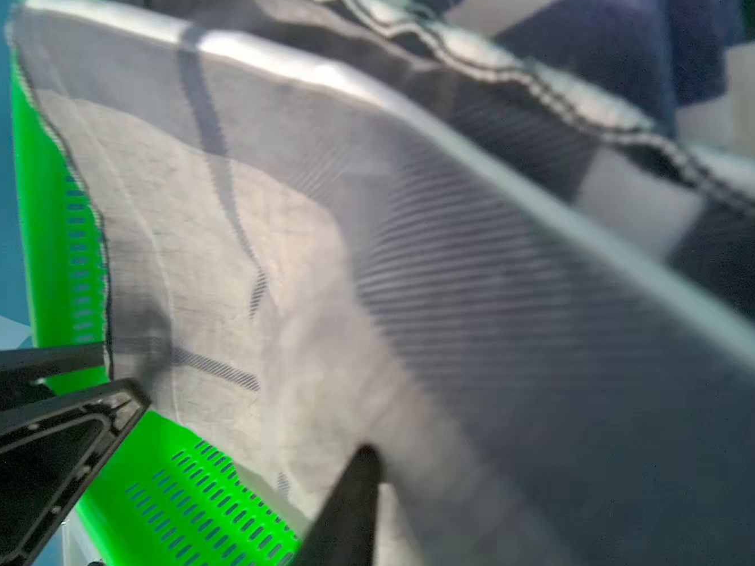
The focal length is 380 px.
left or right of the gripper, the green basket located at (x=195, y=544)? The green basket located at (x=195, y=544)? left.
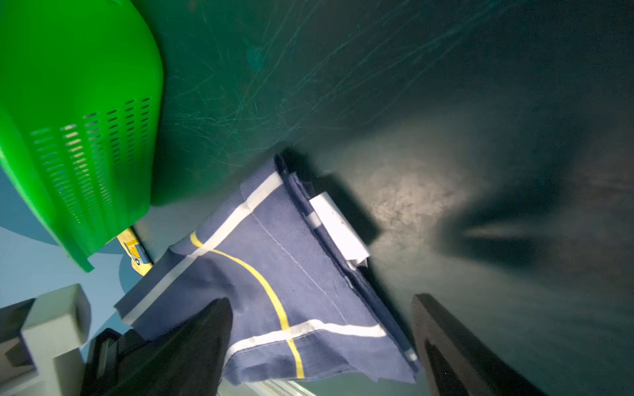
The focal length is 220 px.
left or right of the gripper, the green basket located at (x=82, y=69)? The green basket located at (x=82, y=69)? left.
